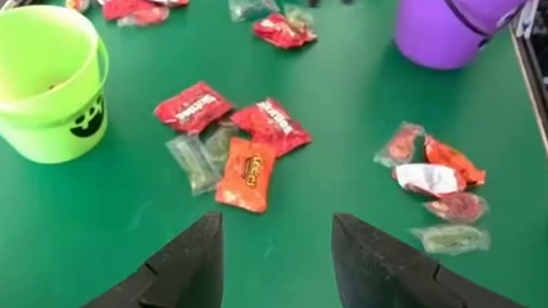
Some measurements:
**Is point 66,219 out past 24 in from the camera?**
No.

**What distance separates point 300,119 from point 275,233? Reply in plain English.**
The straight-line distance between point 300,119 and point 275,233 is 6.1 in.

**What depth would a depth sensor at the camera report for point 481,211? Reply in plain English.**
Point 481,211 has a depth from the camera of 17.4 in.

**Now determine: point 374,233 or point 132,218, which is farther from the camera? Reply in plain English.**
As for point 374,233 and point 132,218, the farther away is point 132,218.

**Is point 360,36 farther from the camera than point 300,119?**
Yes.

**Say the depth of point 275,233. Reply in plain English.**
Point 275,233 sits 16.5 in from the camera.

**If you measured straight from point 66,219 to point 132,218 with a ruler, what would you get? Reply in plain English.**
From point 66,219 to point 132,218 it is 2.7 in.

